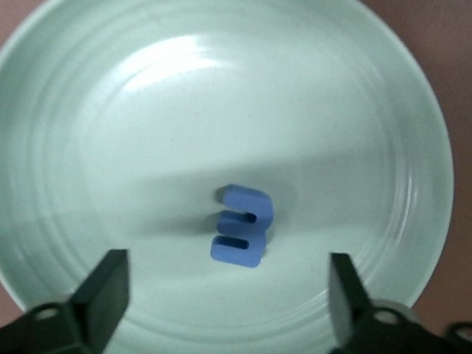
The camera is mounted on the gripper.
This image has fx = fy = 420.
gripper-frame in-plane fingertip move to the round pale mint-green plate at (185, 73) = 2 centimetres left, 8 centimetres up
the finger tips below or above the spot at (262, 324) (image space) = above
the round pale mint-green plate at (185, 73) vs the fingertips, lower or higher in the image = higher
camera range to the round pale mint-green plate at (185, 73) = 18 centimetres
